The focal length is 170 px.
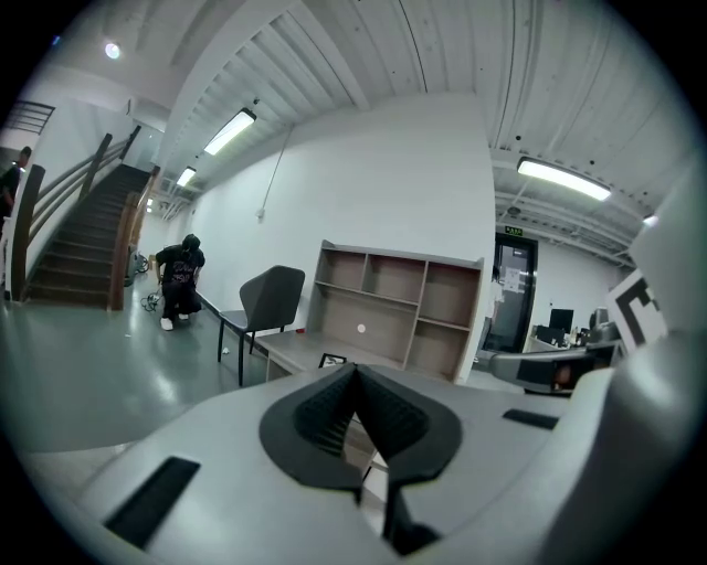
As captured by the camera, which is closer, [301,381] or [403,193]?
[301,381]

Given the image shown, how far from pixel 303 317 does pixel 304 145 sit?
1.72 metres

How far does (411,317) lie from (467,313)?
29.5 centimetres

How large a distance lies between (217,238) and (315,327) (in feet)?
7.31

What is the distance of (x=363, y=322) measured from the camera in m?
0.98

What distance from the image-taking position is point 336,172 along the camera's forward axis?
118.5cm

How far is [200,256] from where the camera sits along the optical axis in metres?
1.43

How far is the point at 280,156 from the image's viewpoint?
1569mm

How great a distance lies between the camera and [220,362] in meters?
1.01

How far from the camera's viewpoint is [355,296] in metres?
1.02

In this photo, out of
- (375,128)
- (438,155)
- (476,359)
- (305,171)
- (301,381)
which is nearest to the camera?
(301,381)

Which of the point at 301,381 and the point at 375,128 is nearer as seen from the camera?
the point at 301,381

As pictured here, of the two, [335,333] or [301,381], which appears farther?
[335,333]

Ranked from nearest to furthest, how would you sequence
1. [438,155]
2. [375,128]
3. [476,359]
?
[438,155] → [375,128] → [476,359]

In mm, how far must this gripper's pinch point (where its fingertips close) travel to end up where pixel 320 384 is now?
41

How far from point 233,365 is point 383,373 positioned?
1.45m

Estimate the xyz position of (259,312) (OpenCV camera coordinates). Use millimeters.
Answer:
(-516, 167, 842)

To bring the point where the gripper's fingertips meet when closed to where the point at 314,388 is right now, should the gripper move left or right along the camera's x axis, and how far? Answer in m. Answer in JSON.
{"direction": "left", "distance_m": 0.026}

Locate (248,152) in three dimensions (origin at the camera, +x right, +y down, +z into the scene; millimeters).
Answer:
(-1681, -2095, 2012)

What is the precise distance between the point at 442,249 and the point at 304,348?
888 mm

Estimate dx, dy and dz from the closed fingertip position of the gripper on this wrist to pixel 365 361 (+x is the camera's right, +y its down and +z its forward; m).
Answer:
(0.054, 0.339, 0.671)

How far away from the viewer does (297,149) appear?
144.7cm

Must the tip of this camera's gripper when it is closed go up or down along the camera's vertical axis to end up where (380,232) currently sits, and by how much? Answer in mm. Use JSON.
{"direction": "up", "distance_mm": 364}

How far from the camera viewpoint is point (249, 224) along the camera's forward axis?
164.7 centimetres

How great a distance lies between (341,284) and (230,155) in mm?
3203

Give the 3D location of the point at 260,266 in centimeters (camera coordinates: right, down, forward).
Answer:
(-88.2, -15.5, 146.9)

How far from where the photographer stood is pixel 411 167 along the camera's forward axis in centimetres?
93.2
